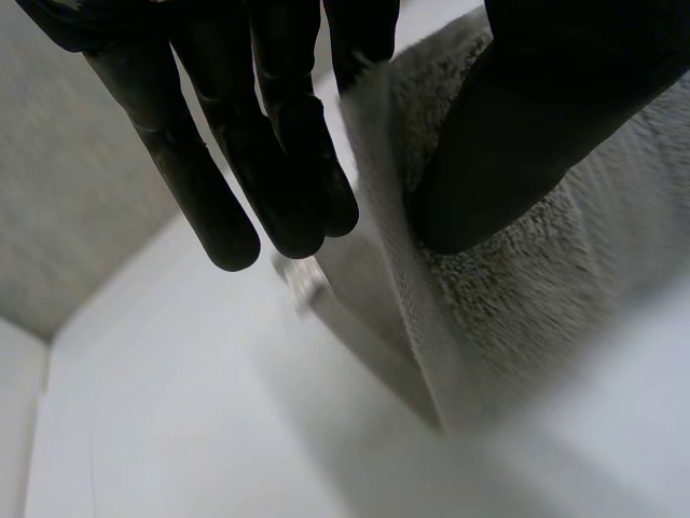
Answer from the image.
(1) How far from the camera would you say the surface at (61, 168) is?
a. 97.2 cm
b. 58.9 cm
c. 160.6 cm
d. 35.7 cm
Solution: b
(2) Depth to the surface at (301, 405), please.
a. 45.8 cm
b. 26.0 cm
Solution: b
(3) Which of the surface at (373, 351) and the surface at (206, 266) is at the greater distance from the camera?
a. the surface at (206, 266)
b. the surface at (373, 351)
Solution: a
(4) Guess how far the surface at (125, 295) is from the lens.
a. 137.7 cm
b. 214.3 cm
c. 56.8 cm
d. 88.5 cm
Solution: c
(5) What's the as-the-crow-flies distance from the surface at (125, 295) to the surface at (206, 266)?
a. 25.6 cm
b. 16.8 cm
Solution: b
